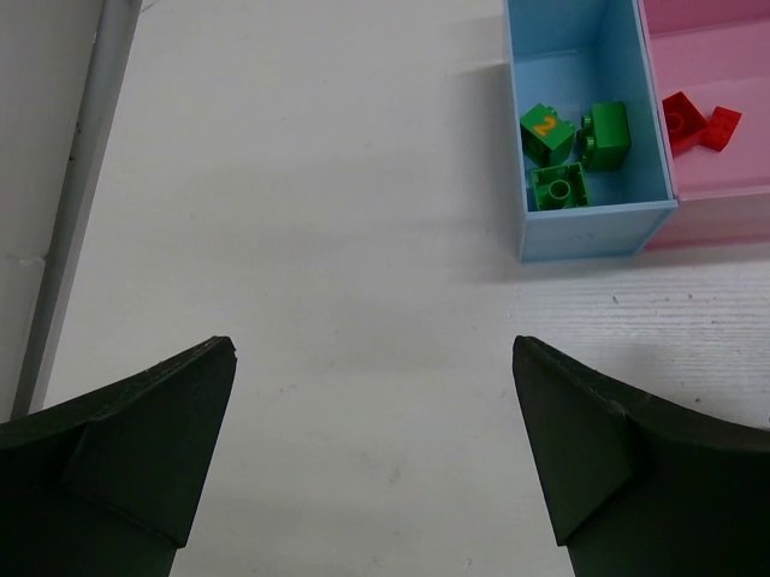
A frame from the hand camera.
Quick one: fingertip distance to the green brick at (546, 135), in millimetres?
217 mm
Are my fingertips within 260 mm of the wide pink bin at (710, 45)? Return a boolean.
false
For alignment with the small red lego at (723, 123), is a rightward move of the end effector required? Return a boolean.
true
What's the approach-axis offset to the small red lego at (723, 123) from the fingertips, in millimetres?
192 mm
